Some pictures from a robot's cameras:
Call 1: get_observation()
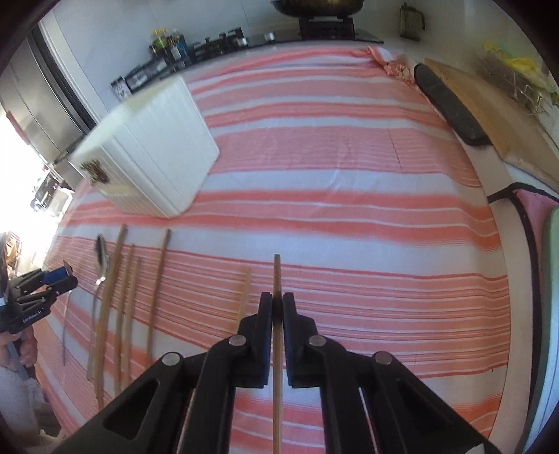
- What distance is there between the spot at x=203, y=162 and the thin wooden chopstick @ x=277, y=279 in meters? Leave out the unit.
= 0.181
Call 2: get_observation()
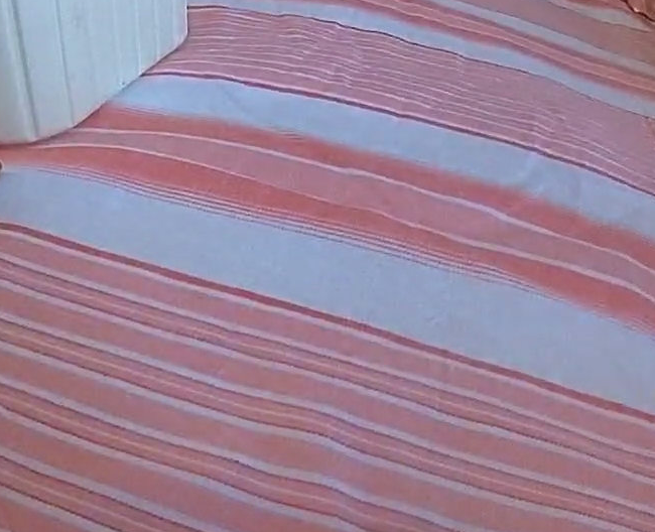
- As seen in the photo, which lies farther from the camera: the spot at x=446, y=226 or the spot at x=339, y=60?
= spot at x=339, y=60
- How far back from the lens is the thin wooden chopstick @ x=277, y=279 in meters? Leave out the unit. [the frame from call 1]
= 0.130
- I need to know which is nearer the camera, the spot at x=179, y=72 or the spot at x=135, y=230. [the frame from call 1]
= spot at x=135, y=230
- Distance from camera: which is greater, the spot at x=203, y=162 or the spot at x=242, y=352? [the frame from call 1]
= spot at x=203, y=162
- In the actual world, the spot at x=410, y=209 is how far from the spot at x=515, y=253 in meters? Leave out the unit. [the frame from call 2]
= 0.035
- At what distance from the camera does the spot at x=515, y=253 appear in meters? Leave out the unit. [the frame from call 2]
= 0.183
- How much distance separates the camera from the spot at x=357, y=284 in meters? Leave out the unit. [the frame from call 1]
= 0.154
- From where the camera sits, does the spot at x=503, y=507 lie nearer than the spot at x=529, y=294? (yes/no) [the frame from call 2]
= Yes.
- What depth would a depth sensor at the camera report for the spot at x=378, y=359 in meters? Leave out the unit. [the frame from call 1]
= 0.062
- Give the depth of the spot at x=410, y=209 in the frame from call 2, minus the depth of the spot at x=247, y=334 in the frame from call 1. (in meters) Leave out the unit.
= 0.109
